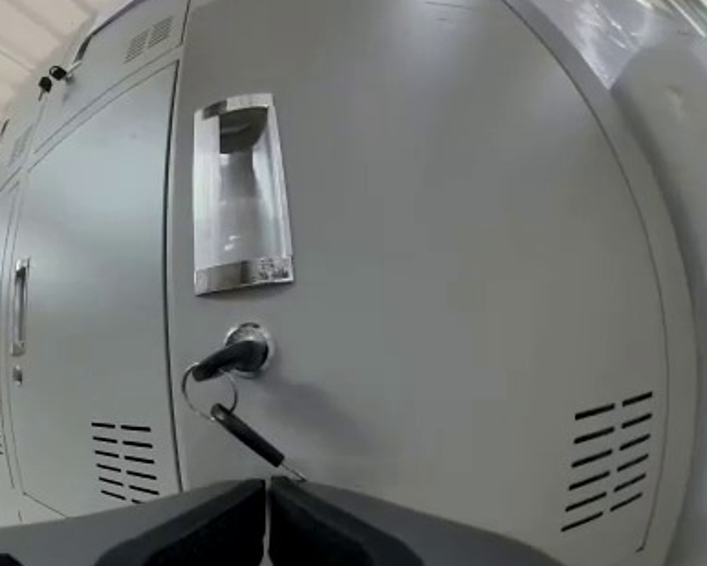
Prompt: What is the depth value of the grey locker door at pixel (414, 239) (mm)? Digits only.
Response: 138

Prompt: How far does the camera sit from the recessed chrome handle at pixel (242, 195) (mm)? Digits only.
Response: 148

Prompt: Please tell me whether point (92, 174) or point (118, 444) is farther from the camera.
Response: point (92, 174)

